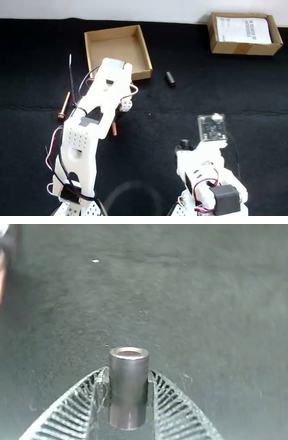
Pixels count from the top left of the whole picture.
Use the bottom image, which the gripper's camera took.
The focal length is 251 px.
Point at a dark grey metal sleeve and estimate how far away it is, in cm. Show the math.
Location: (129, 374)
Edge pixels: (129, 347), (129, 429)
Size in pixels = 429 - 347 = 82 px
True size ≈ 3.9 cm
Depth = focal length × true size / size in pixels = 251 × 3.9 / 82 = 11.9 cm
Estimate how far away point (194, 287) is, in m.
0.236
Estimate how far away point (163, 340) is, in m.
0.226
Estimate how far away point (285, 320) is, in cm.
22.0
